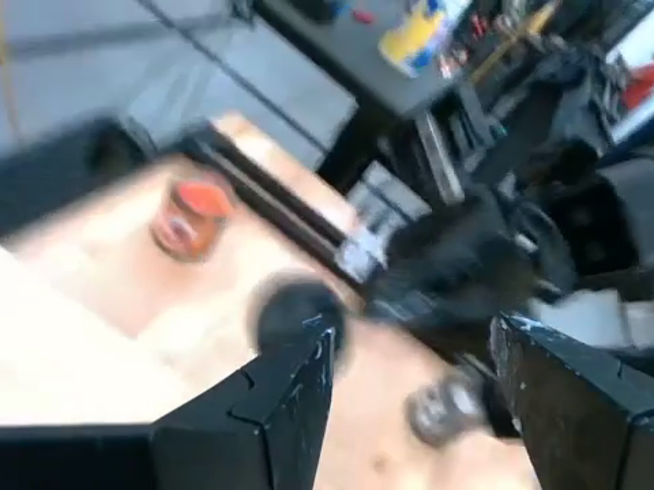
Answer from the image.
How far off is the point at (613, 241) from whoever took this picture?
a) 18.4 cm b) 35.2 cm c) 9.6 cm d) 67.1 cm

a) 18.4 cm

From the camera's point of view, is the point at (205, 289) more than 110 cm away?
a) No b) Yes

a) No

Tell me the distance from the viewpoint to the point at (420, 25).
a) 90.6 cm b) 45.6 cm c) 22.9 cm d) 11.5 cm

a) 90.6 cm

